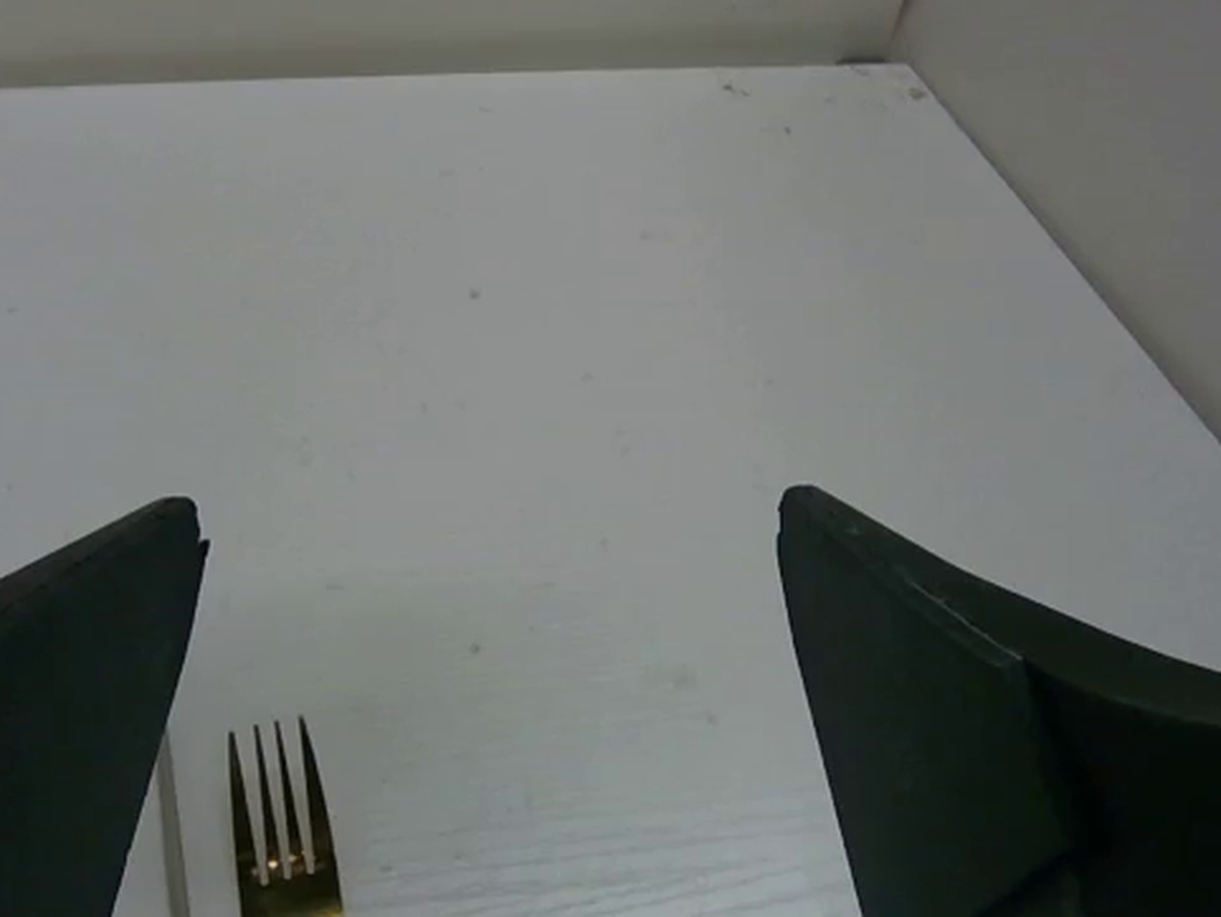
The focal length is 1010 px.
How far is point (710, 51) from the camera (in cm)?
55.2
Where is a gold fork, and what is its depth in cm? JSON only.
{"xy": [292, 910], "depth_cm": 23.7}
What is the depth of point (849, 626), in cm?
11.8
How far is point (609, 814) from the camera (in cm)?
25.9
